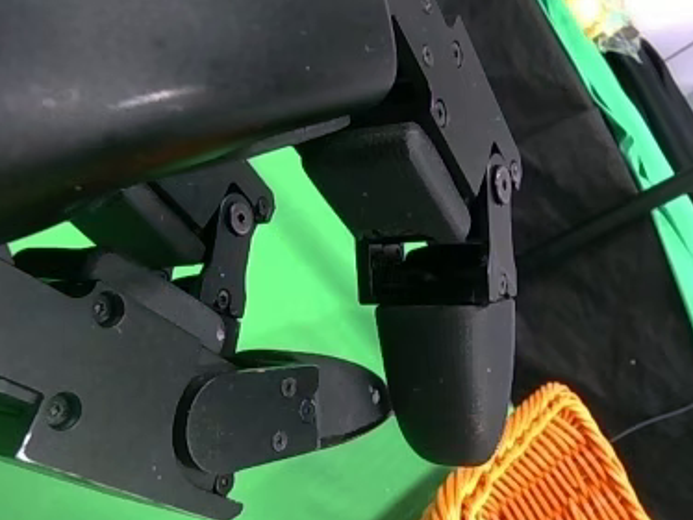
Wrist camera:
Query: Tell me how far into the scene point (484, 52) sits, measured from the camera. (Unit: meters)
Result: Its depth is about 0.867 m.
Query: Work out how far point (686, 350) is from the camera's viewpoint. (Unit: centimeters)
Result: Maybe 81.5 cm.
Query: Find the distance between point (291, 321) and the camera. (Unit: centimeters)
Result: Looks like 37.3 cm.
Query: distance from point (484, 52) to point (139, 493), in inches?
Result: I'd say 33.2 in.
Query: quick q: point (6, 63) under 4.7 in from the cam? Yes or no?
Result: yes
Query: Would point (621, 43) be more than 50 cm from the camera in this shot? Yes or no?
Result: yes
